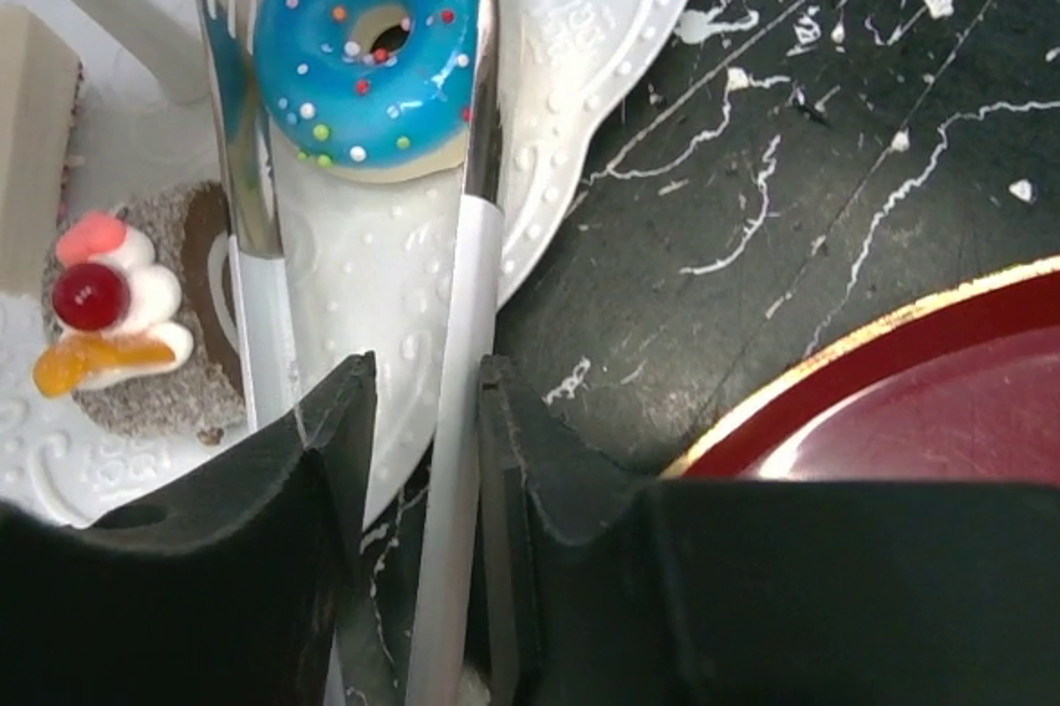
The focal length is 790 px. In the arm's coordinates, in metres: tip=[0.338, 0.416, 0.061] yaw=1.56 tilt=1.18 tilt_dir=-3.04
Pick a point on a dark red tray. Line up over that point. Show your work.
Dark red tray: pixel (1042, 376)
Going straight down, the gripper lands at: (434, 380)
Offset right in the image ≈ 0.120 m
Offset up in the image ≈ -0.001 m
Image right, in the arm's axes = (cos(yaw), sin(yaw)) = (cos(1.56), sin(1.56)) = (0.011, 1.000)
Image up, in the arm's axes = (-sin(yaw), cos(yaw)) = (-1.000, 0.011)
Move = offset right · image right + offset up · image up = 0.120 · (0.011, 1.000) + (-0.001) · (-1.000, 0.011) = (0.002, 0.120) m
Goal = tip + move = (0.338, 0.416) + (0.002, 0.120) = (0.340, 0.536) m
Length of the move = √(0.002² + 0.120²) = 0.120 m
Lined up to begin with (within 0.02 m)? 0.120 ≥ 0.02, so no
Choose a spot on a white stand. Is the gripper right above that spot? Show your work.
White stand: pixel (165, 47)
Going straight down, the gripper lands at: (434, 380)
Offset right in the image ≈ -0.075 m
Offset up in the image ≈ 0.093 m
Image right, in the arm's axes = (cos(yaw), sin(yaw)) = (cos(1.56), sin(1.56)) = (0.011, 1.000)
Image up, in the arm's axes = (-sin(yaw), cos(yaw)) = (-1.000, 0.011)
Move = offset right · image right + offset up · image up = -0.075 · (0.011, 1.000) + 0.093 · (-1.000, 0.011) = (-0.094, -0.074) m
Goal = tip + move = (0.338, 0.416) + (-0.094, -0.074) = (0.244, 0.342) m
Length of the move = √((-0.094)² + (-0.074)²) = 0.120 m
Lined up (within 0.02 m)? 0.120 ≥ 0.02, so no
